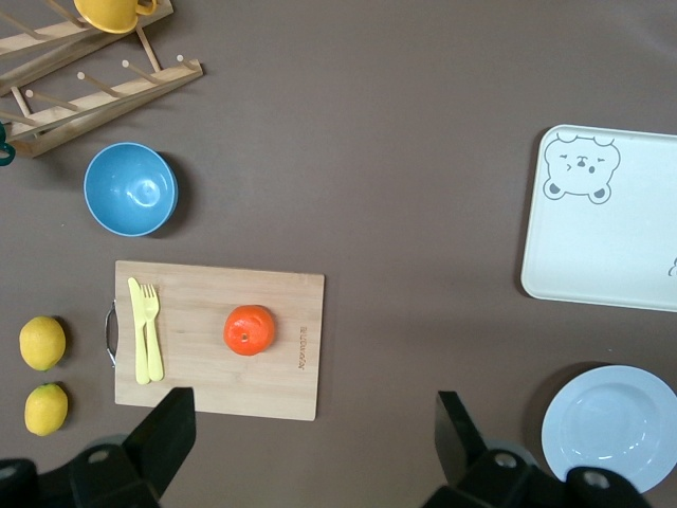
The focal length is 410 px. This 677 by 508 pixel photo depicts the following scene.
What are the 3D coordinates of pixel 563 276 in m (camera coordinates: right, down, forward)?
(0.345, 0.028, 0.634)

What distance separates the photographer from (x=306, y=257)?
2.119ft

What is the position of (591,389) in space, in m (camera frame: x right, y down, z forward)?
(0.396, 0.208, 0.644)

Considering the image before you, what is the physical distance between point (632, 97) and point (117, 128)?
2.572ft

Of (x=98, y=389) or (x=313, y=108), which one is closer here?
(x=313, y=108)

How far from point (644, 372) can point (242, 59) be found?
2.563 feet

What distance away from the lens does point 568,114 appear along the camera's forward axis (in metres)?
0.614

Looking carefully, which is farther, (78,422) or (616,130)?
(78,422)

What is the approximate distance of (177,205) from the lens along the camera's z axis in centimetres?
64.2

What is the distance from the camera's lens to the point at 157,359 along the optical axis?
2.140 feet

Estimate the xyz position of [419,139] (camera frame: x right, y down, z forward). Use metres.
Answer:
(0.118, -0.182, 0.623)

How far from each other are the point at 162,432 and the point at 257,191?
54.3cm

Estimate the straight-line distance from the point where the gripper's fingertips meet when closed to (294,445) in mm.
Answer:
573

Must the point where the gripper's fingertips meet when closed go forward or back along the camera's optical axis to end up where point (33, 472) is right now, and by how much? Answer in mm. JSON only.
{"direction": "back", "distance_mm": 65}

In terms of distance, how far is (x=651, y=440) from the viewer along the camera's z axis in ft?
2.145

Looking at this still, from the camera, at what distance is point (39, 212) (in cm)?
64.8

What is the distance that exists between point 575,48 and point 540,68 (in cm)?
5.9

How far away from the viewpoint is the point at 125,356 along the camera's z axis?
0.660 metres

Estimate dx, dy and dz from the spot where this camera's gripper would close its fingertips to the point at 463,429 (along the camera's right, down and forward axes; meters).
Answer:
(0.047, -0.011, -0.043)

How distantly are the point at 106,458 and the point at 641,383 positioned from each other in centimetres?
76.2

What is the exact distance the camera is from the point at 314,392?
2.157 feet

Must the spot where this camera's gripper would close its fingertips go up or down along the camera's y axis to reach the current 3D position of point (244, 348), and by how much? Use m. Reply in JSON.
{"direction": "down", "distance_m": 0.069}

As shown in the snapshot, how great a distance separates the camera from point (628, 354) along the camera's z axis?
0.651 metres

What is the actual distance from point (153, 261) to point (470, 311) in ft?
1.671
